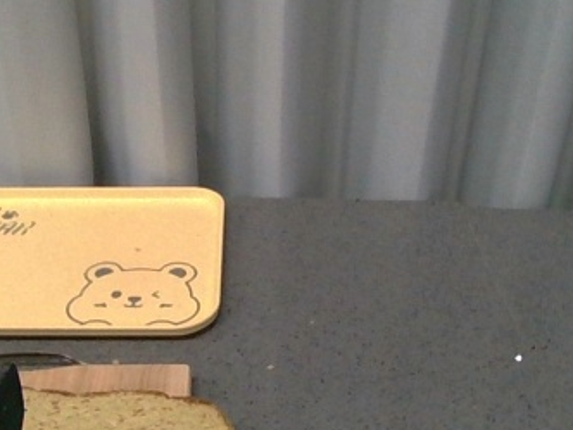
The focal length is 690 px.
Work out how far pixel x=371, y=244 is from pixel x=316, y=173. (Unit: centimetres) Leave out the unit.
13.2
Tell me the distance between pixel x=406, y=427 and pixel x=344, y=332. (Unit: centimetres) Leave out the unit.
10.2
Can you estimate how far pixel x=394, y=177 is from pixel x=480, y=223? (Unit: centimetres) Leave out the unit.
9.9
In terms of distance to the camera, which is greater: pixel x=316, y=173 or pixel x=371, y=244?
pixel x=316, y=173
